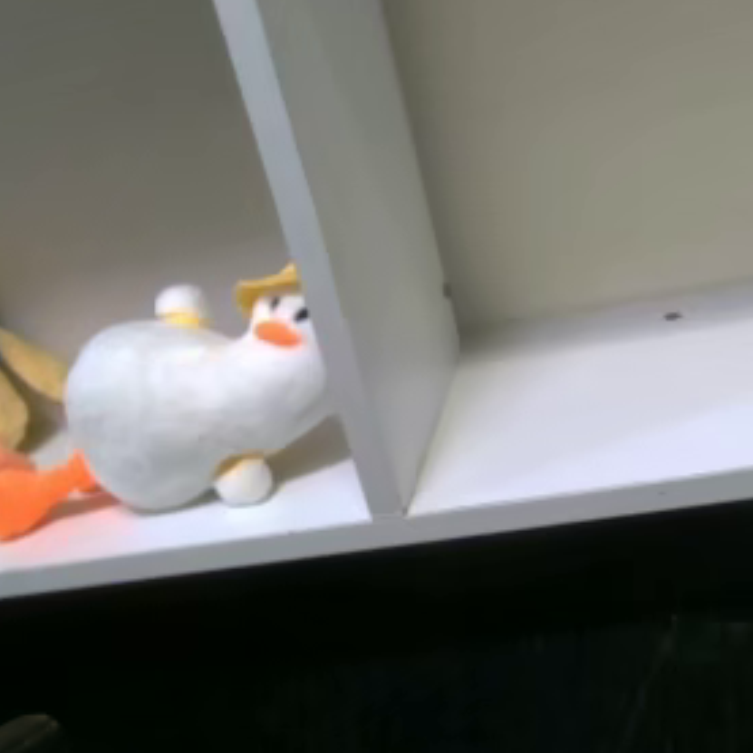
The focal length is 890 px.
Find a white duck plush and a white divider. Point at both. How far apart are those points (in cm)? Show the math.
White duck plush: at (191, 400), depth: about 33.4 cm
White divider: at (300, 14), depth: about 28.2 cm
Difference in the image plane: about 13.0 cm
Depth difference = 33.4 - 28.2 = 5.2 cm
Straight-line distance = sqrt(difference in the image plane^2 + depth difference^2) = sqrt(13.0^2 + 5.2^2) = 14.0 cm
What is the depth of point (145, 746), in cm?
37.2
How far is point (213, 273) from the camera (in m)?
0.45
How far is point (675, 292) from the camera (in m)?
0.47
